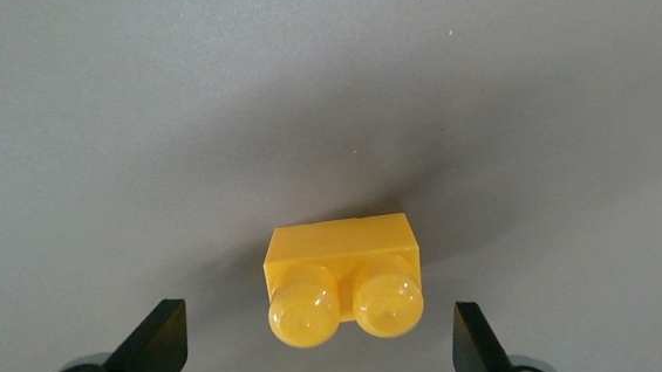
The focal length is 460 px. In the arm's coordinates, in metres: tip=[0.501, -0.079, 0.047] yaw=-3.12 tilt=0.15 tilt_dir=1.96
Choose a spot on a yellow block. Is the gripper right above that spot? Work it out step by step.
Yellow block: pixel (342, 280)
Spot straight below the gripper: (321, 309)
Offset right in the image ≈ 0.008 m
Offset up in the image ≈ 0.004 m
Image right, in the arm's axes = (cos(yaw), sin(yaw)) = (cos(-3.12), sin(-3.12)) = (-1.000, -0.022)
Image up, in the arm's axes = (-sin(yaw), cos(yaw)) = (0.022, -1.000)
Move = offset right × image right + offset up × image up = 0.008 × (-1.000, -0.022) + 0.004 × (0.022, -1.000) = (-0.008, -0.004) m
Goal = tip + move = (0.501, -0.079) + (-0.008, -0.004) = (0.493, -0.083) m
Distance to move = √((-0.008)² + (-0.004)²) = 0.009 m
Lined up (within 0.02 m)? 0.009 < 0.02, so yes
